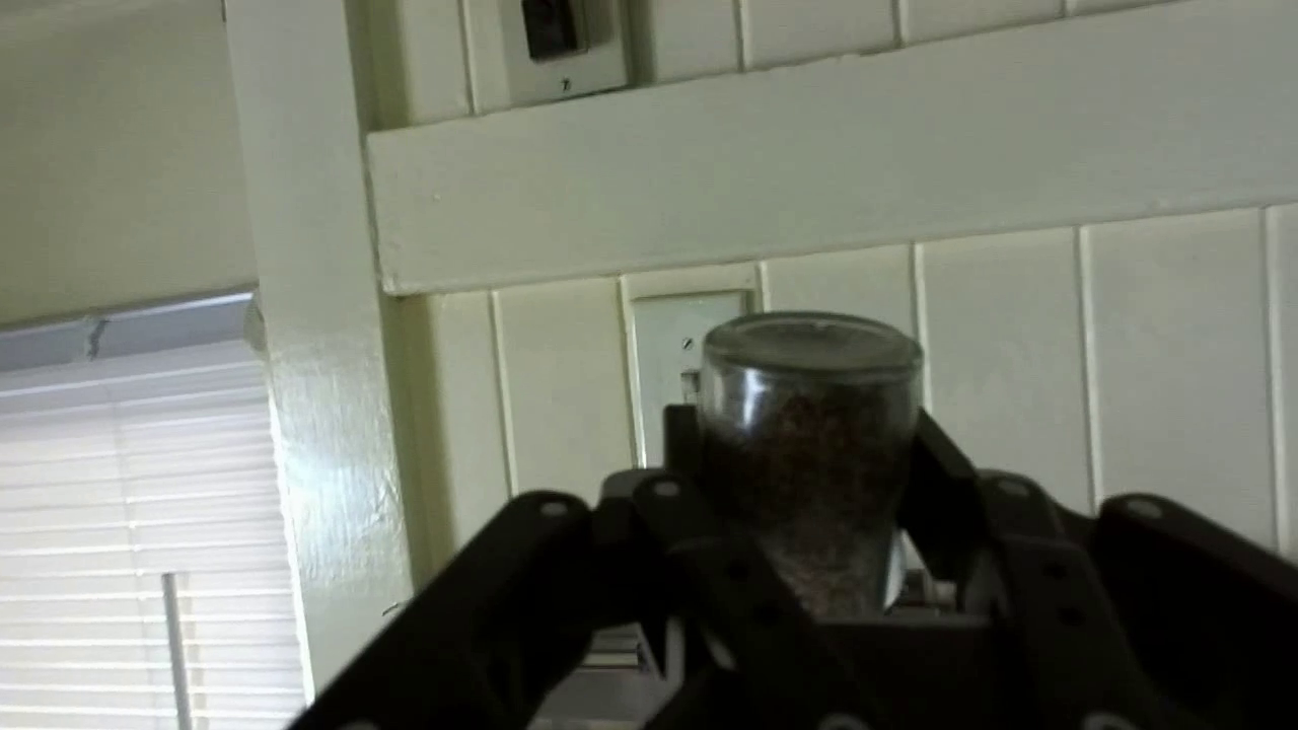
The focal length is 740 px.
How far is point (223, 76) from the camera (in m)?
0.616
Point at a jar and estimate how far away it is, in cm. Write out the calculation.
Pixel: (810, 457)
Opposite edges: (705, 452), (905, 472)
Size in pixels = √((905 - 705)² + (472 - 452)²) = 201 px
Real size ≈ 3.7 cm
Depth = focal length · real size / size in pixels = 740 · 3.7 / 201 = 13.6 cm
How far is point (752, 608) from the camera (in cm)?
8.9
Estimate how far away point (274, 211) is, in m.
0.490
